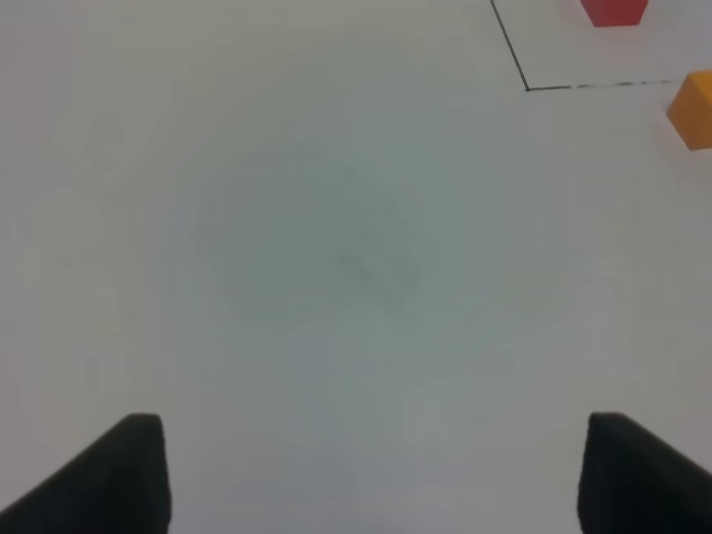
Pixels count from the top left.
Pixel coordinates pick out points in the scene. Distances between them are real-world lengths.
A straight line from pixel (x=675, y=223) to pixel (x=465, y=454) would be 18.4 centimetres long.
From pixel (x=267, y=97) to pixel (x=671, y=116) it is 25.0 centimetres.
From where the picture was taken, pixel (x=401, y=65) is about 44.1 centimetres away.
